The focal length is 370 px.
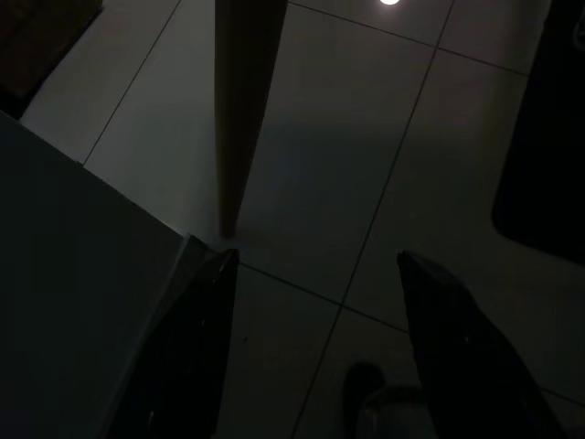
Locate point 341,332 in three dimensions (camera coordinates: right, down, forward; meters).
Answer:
(0.081, 0.205, 0.673)

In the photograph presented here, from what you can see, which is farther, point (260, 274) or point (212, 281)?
point (260, 274)

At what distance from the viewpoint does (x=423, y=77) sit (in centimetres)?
80.8

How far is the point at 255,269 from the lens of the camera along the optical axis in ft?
2.321

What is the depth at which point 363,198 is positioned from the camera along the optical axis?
2.420 feet

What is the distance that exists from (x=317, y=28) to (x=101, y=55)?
498 millimetres

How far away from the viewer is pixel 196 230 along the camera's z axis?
731mm

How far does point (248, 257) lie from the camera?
71.3 centimetres

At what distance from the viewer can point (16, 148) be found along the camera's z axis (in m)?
0.264

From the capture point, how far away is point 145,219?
486mm

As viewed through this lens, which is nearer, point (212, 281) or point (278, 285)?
point (212, 281)

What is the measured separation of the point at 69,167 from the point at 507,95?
0.831 m

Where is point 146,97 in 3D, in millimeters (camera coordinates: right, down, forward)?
(-330, -266, 820)

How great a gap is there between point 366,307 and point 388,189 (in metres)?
0.234

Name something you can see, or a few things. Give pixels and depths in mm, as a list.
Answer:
- table leg [239, 110]: 335 mm

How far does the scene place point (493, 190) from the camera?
0.744m

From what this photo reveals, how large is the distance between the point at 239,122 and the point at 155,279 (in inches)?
13.28

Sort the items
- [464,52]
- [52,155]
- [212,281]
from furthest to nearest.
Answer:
[464,52], [52,155], [212,281]
